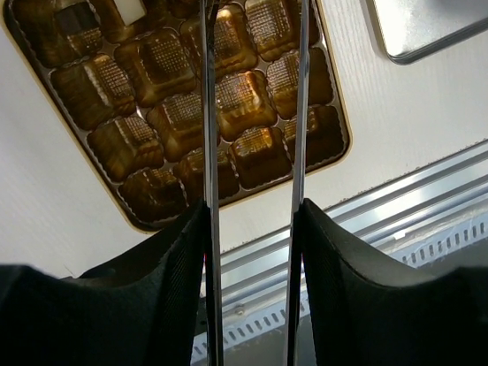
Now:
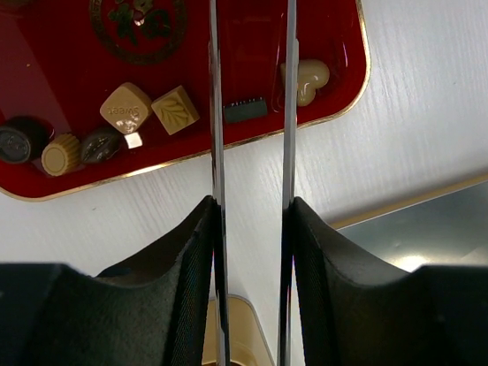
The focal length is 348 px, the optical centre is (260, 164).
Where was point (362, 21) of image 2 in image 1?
out of view
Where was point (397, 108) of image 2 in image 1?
out of view
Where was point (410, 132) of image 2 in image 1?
out of view
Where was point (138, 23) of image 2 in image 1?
out of view
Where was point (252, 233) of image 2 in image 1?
out of view
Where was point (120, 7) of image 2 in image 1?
out of view
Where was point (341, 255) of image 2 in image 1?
on the gripper
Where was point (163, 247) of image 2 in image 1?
on the gripper
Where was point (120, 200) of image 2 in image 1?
out of view
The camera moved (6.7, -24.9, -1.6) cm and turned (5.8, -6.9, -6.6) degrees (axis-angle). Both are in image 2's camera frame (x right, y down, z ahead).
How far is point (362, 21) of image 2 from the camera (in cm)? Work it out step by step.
In image 1: out of view, so can't triangulate
Depth ≈ 18.2 cm
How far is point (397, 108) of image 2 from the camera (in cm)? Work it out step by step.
In image 1: out of view, so can't triangulate
Depth ≈ 22.1 cm
